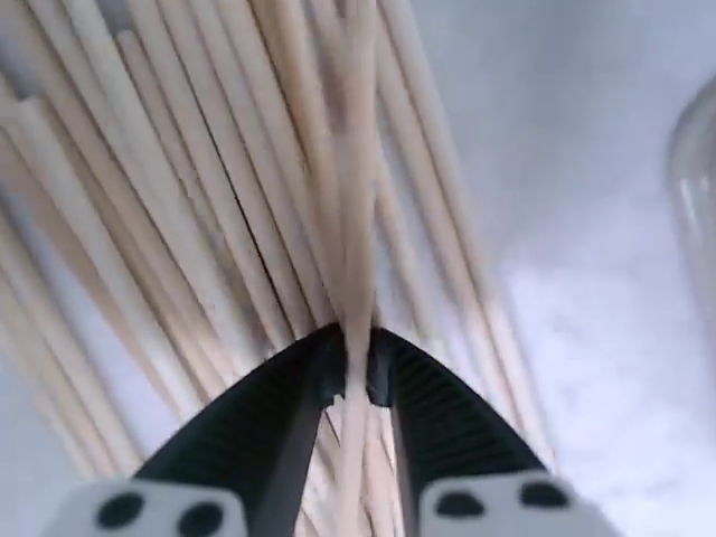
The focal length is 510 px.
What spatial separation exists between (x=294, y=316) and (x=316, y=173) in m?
0.04

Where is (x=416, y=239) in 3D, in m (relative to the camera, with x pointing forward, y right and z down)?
(0.140, 0.018, -0.006)

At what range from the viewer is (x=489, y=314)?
0.15 meters

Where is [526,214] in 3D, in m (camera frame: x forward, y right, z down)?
(0.138, 0.047, -0.013)

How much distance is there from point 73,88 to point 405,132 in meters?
0.08

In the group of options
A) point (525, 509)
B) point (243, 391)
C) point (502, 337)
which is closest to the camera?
point (525, 509)

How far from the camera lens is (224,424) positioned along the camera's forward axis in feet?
0.31

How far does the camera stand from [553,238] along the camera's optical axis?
14.3cm

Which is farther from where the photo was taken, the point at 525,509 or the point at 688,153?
the point at 688,153

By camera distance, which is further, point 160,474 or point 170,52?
point 170,52

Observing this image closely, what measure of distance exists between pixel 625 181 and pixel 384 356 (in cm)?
8.0

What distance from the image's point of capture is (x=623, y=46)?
121mm

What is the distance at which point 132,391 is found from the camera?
0.14m

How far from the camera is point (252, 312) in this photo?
14.2cm

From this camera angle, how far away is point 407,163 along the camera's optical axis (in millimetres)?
130

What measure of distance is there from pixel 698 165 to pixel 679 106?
0.060ft

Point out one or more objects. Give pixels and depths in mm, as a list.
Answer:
- wooden chopsticks (225, 201): 129 mm

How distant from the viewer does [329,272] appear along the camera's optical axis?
139mm
